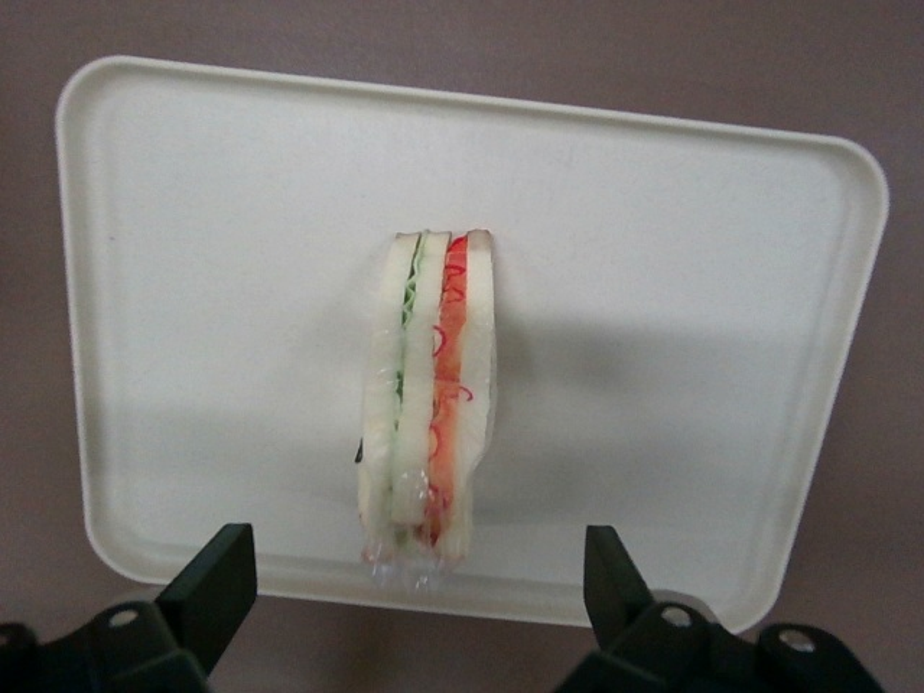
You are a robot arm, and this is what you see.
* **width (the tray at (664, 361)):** 27.4cm
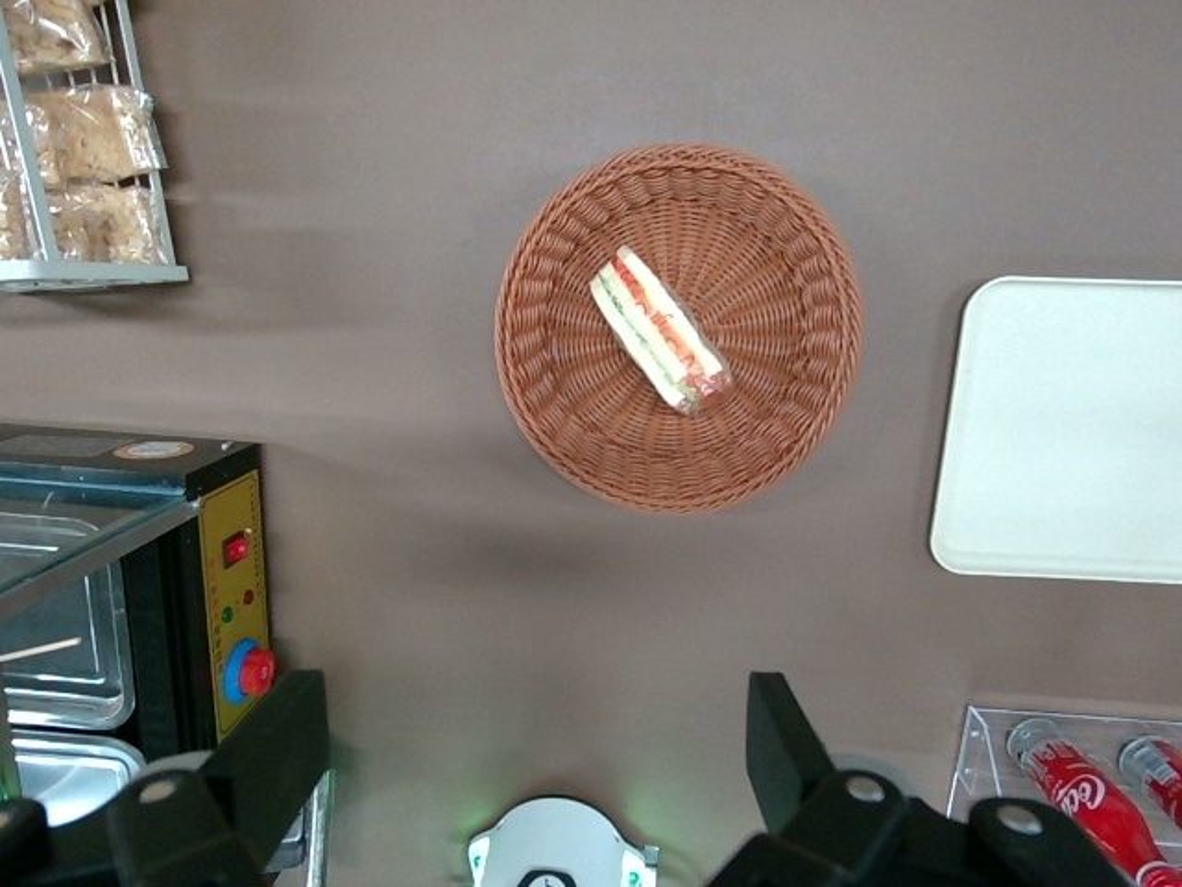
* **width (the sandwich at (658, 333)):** 5.2cm
